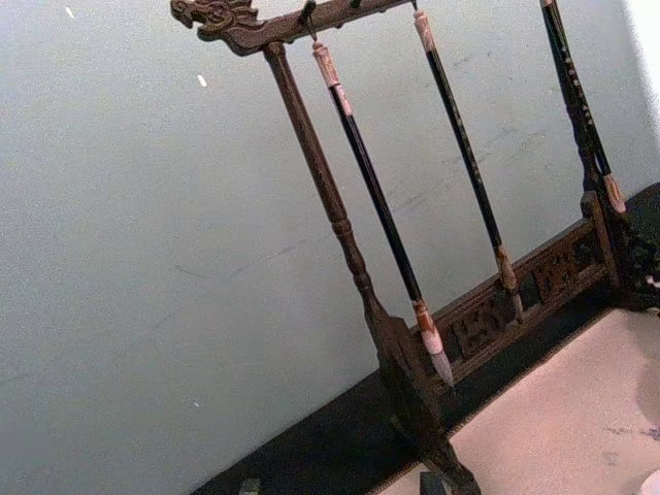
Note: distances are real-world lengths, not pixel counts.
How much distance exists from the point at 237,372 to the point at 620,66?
1.974 ft

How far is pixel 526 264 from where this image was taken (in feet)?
0.956

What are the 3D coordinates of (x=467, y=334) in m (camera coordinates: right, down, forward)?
(0.096, 0.066, 0.286)

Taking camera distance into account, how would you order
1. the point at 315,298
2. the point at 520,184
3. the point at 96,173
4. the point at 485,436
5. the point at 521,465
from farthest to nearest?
1. the point at 520,184
2. the point at 315,298
3. the point at 96,173
4. the point at 485,436
5. the point at 521,465

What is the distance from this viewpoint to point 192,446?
0.392 meters

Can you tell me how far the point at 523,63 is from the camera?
471 mm

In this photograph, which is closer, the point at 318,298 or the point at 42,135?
the point at 42,135

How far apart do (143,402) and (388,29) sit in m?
0.433

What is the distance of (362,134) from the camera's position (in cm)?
41.5

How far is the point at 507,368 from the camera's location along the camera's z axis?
0.292m

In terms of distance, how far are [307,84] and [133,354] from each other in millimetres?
299

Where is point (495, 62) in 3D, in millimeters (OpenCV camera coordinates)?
(186, -203, 459)

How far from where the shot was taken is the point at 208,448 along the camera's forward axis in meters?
0.398

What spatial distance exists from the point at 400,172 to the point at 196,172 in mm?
208

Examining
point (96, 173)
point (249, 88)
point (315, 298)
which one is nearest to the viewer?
point (96, 173)

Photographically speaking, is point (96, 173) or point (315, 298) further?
point (315, 298)

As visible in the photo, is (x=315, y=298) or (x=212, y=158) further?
(x=315, y=298)

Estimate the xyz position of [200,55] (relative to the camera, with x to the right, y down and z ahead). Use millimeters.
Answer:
(-115, -164, 355)

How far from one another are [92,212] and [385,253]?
0.281 metres

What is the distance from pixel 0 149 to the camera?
0.314 metres

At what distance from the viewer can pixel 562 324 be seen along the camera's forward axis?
30.7 cm

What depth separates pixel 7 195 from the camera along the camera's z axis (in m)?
0.320

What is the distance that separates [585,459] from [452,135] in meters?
0.333
